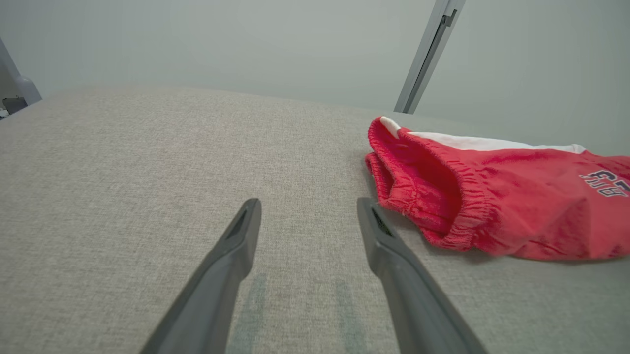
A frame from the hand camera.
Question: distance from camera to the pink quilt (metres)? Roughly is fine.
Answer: The camera can't see the pink quilt from here.

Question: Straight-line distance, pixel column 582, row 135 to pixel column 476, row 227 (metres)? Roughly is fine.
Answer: 1.01 meters or so.

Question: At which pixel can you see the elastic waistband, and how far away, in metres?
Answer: column 432, row 192, 0.17 meters

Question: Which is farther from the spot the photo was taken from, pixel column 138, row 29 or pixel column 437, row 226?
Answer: Probably pixel column 138, row 29.

